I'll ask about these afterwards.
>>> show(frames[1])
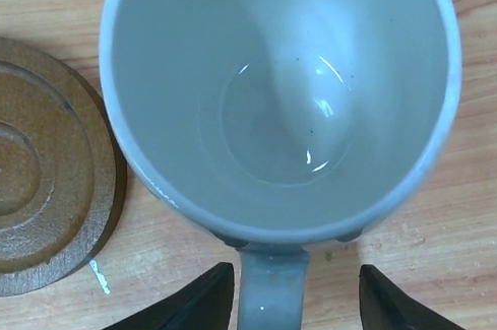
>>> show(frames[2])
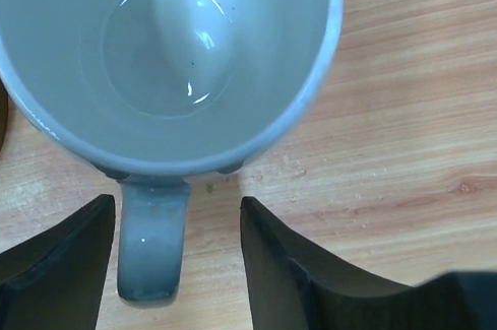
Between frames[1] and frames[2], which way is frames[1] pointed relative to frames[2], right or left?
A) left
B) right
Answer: A
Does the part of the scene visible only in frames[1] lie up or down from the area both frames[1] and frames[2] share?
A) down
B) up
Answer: B
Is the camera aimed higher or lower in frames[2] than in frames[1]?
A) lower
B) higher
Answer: A
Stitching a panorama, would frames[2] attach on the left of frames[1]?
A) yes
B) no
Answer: B
